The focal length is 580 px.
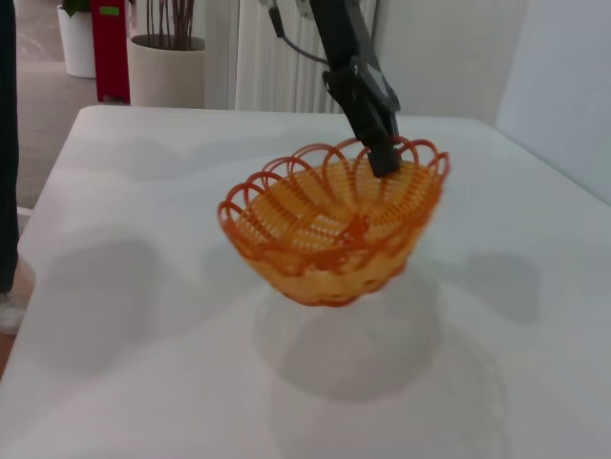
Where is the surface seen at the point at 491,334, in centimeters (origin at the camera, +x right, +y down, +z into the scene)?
(13.1, 7.5, 42.3)

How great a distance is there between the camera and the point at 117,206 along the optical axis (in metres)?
0.554

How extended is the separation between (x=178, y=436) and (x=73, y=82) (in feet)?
12.075

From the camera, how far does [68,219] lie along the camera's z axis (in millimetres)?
522

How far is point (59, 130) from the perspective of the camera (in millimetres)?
2838

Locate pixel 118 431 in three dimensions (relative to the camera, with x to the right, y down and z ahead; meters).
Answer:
(-0.104, 0.108, 0.314)

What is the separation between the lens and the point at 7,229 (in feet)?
4.717

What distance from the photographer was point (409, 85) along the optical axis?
163.8cm

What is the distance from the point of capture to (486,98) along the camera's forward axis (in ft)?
3.970

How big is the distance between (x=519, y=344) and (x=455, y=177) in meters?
0.326

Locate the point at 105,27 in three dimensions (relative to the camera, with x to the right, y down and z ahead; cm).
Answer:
(-104.8, -103.4, 296.8)

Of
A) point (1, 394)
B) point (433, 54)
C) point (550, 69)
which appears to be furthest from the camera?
point (433, 54)

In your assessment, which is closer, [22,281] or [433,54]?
[22,281]

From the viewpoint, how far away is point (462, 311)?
1.467 ft

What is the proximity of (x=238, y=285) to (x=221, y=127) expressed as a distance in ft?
1.302

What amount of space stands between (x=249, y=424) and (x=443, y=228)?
32.0 cm

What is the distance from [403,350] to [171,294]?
17.4 centimetres

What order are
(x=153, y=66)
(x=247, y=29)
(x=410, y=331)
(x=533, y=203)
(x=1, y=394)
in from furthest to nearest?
(x=153, y=66) → (x=247, y=29) → (x=533, y=203) → (x=410, y=331) → (x=1, y=394)

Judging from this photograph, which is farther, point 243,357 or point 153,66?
point 153,66

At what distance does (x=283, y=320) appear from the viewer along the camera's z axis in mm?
415

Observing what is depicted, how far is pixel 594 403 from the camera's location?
1.208 ft

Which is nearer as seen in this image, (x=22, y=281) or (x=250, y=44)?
(x=22, y=281)

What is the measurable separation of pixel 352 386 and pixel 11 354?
0.212m
